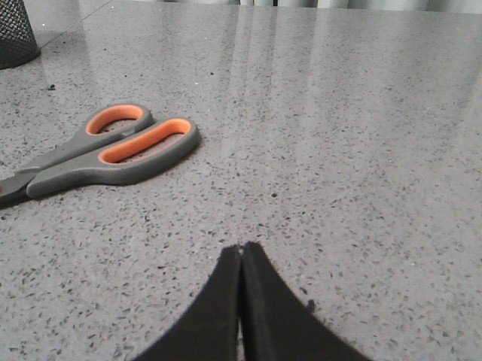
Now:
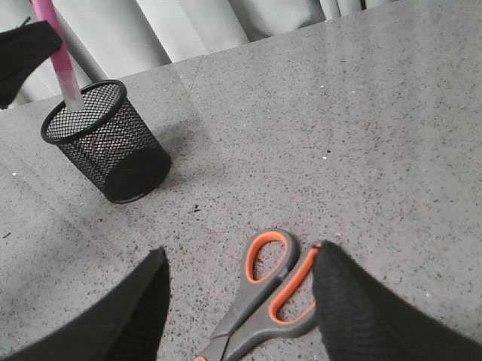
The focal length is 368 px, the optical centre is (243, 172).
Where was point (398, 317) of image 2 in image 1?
on the gripper
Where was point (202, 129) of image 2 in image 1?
[88, 40]
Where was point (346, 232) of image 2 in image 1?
[208, 123]
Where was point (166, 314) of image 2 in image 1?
on the gripper
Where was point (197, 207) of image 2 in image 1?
[53, 87]
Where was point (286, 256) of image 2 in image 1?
[137, 121]
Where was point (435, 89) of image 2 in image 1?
[316, 56]
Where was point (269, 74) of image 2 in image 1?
[175, 22]
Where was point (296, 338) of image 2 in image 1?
[122, 187]
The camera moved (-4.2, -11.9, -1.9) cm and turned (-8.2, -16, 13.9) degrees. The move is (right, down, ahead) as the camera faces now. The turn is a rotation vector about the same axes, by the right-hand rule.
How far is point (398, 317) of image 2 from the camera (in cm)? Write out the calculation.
Same point in image 1: it moves with the camera, so can't triangulate
Depth by eye ≈ 7.3 cm
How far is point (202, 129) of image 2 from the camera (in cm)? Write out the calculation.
Same point in image 1: (88, 40)
Lens distortion: small
Without the rotation = (88, 40) rotated by (8.2, 16, -13.9) degrees = (161, 20)
Shift in y = 20 - 129 = -109 px
Pixels from centre = 20 - 172 = -152 px
Depth = (focal length * move down - pixels from centre * move ahead) / shift = (368 * (-11.9) - (-152) * (-1.9)) / (-109) = (-4379.2 - 288.8) / (-109) = -4668 / (-109) = 42.8 cm
